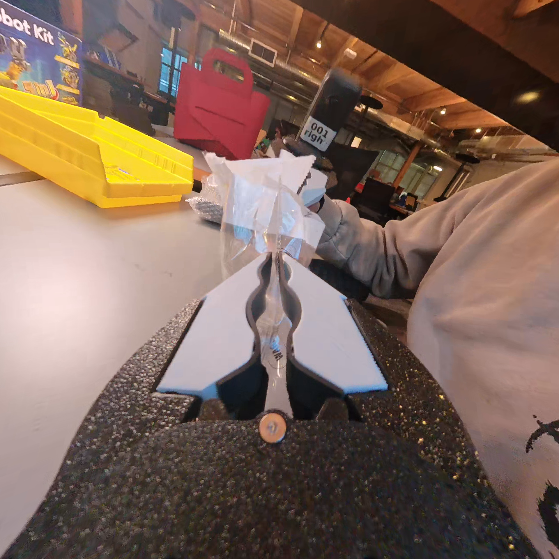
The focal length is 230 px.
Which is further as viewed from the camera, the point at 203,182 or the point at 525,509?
the point at 203,182

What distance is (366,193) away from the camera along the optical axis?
3.476 meters

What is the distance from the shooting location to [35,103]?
1.487 ft

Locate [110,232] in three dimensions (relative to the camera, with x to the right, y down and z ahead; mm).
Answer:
(-246, -69, 342)

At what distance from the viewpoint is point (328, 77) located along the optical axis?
0.250 meters

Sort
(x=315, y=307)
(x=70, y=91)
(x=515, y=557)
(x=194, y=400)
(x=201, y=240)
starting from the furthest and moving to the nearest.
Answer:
(x=70, y=91) > (x=201, y=240) > (x=315, y=307) > (x=194, y=400) > (x=515, y=557)

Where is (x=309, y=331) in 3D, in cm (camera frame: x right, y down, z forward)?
(1.1, 1.8, 8.2)

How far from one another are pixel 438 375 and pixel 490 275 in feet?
0.430

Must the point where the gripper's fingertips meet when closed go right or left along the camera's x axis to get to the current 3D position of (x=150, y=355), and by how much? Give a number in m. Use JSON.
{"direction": "left", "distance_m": 0.040}

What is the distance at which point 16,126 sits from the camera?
37.3 centimetres

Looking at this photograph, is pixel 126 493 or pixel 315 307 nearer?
pixel 126 493

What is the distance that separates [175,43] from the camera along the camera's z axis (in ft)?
11.807

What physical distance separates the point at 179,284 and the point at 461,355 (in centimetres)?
33.8

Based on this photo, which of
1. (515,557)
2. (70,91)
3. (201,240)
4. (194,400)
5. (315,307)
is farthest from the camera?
(70,91)

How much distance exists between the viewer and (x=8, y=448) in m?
0.129

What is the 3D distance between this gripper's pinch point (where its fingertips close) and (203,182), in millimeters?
505

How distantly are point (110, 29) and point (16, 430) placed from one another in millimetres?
3963

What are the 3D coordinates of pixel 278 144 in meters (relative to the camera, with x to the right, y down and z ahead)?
(-0.001, -0.157, 0.273)

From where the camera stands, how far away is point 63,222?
1.047 feet

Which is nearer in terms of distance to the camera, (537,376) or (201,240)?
(537,376)

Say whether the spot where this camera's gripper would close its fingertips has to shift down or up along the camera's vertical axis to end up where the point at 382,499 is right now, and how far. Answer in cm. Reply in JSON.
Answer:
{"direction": "down", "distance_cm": 5.4}

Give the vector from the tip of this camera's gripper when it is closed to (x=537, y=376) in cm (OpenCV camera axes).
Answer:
(22.1, 9.7, 4.8)

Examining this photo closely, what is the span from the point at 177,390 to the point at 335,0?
4.318 meters

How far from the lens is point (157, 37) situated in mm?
3834

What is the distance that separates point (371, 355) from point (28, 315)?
26.7 cm

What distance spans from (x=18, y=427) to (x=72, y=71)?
0.691m

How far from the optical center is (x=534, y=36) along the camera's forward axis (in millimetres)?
2806
